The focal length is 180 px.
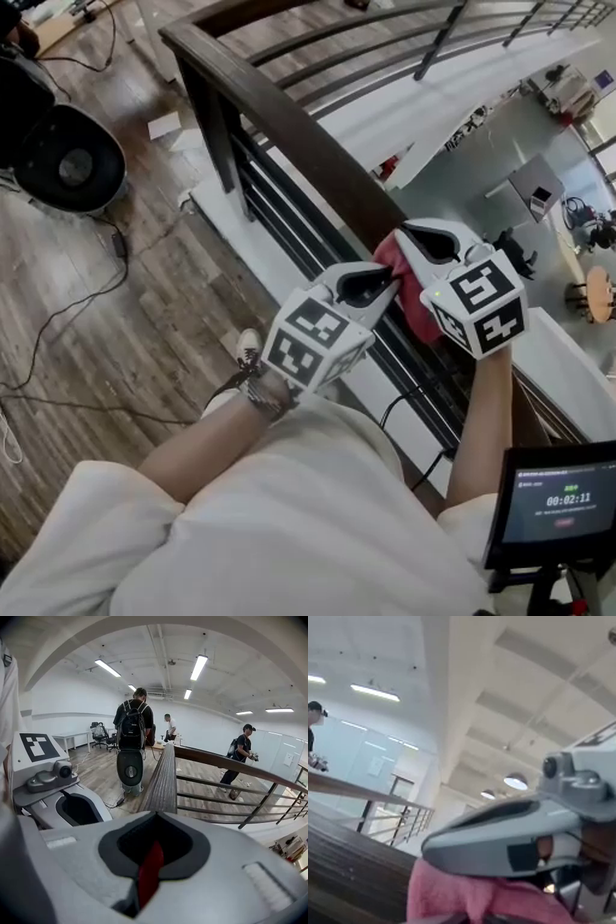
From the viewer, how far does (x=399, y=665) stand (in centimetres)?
387.6

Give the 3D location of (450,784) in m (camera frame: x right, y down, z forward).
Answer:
(-0.433, 0.561, 7.332)

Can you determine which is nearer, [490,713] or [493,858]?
[493,858]

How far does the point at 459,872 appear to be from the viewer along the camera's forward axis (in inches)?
4.07

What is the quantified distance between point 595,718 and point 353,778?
209.91 inches

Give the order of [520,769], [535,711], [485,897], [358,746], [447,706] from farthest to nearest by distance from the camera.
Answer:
[520,769] → [358,746] → [535,711] → [447,706] → [485,897]

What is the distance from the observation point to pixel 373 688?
361.4 cm

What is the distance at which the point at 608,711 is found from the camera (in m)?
2.72

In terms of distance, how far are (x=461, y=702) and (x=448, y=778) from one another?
4678mm

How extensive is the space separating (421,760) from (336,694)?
3051 mm

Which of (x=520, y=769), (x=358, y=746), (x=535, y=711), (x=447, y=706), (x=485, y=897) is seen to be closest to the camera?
(x=485, y=897)

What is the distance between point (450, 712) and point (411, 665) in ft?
7.54

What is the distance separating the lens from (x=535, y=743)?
4.53 m

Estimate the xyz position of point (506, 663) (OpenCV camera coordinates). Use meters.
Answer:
(0.693, -1.808, 2.998)

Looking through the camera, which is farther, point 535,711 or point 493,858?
point 535,711

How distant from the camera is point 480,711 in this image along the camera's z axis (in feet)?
14.36

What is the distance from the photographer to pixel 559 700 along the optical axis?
10.277 ft

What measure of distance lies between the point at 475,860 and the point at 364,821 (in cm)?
136.1

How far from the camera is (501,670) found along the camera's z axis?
3193 millimetres

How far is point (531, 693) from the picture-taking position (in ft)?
10.99

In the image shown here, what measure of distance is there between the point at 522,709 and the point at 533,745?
1170 mm

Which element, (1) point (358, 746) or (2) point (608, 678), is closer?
(2) point (608, 678)

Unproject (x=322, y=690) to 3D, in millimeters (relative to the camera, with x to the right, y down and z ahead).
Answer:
(-3881, -2451, 4637)
